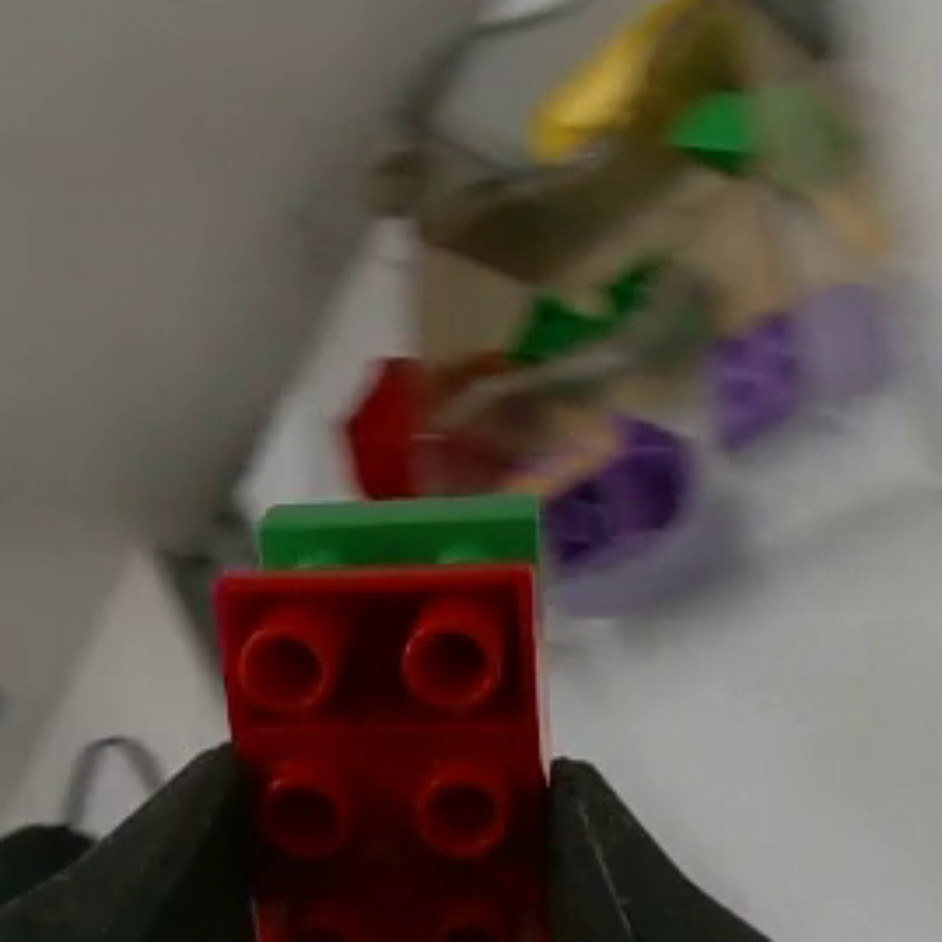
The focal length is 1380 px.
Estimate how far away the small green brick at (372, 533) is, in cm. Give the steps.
Physical size ≈ 2.9 cm
Endpoints: (260, 537), (536, 528)
Size in the image = √((536 - 260)² + (537 - 528)²) = 276 px
Distance = focal length · physical size / size in the image = 1380 · 2.9 / 276 = 14.5 cm
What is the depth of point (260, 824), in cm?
13.6
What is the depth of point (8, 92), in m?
0.621
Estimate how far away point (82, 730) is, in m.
0.790
